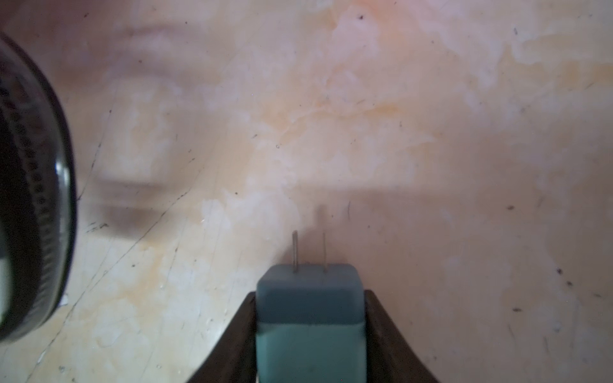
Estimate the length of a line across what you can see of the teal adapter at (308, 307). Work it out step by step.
Actual span ≈ 4.0 cm
Opposite edges: (255, 307), (364, 307)
Span in pixels = 364 − 255 = 109 px
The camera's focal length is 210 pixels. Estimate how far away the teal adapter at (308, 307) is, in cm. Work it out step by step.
Distance from the camera = focal length × actual span ÷ span in pixels = 210 × 4.0 ÷ 109 = 7.7 cm
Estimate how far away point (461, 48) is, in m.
0.106
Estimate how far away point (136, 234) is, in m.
0.126
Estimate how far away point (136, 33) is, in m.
0.140
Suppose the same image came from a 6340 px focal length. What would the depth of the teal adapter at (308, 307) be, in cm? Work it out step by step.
Distance from the camera = focal length × actual span ÷ span in pixels = 6340 × 4.0 ÷ 109 = 232.7 cm
